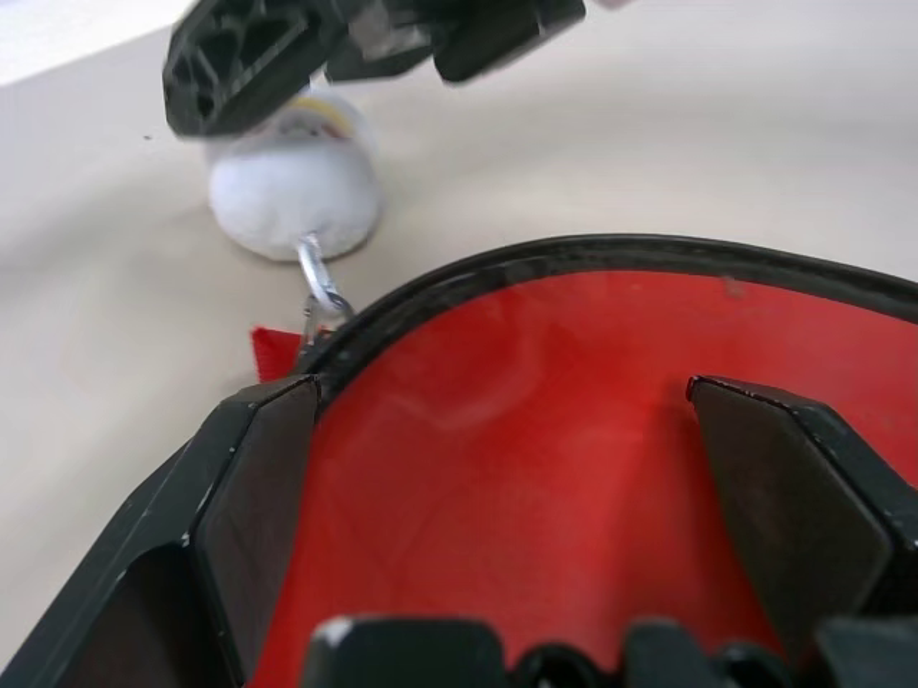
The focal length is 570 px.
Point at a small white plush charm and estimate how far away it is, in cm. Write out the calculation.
Pixel: (291, 179)
Edges: (221, 225), (369, 151)
Size in the image = √((369 - 221)² + (225 - 151)²) = 165 px
Physical size ≈ 4.8 cm
Depth = focal length × physical size / size in the image = 570 × 4.8 / 165 = 16.6 cm
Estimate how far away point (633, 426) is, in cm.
10.6
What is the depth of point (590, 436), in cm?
10.5
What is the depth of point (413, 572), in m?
0.090
